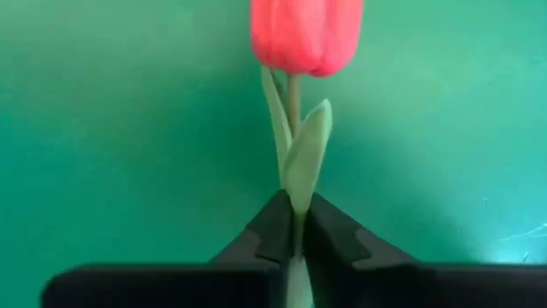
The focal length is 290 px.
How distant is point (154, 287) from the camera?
3.5 cm

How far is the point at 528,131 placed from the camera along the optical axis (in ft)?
0.46

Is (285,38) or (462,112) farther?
(462,112)

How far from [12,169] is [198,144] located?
9.8 cm

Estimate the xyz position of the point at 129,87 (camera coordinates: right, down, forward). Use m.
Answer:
(-0.067, -0.031, 0.133)

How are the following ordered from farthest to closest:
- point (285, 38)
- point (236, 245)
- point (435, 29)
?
point (435, 29) → point (285, 38) → point (236, 245)

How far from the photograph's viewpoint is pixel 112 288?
0.04 meters

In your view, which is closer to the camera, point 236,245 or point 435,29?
point 236,245

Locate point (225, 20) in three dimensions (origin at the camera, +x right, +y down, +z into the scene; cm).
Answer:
(-2.1, -5.9, 12.7)

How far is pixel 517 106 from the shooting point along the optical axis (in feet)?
0.45

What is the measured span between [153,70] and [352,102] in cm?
9.3

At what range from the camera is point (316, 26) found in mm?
89

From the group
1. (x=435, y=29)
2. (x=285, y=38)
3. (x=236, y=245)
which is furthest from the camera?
(x=435, y=29)

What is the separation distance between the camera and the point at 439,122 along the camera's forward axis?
0.14m

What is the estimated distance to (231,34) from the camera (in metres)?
0.13

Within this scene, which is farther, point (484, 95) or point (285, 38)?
point (484, 95)

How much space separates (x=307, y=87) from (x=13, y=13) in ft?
0.43

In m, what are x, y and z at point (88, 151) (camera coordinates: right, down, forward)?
(-0.091, -0.001, 0.140)

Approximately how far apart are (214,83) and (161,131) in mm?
35

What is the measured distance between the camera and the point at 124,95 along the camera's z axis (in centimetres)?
13.4

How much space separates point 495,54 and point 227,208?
14.5cm

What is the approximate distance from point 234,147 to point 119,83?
61 millimetres

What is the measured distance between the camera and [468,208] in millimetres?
151
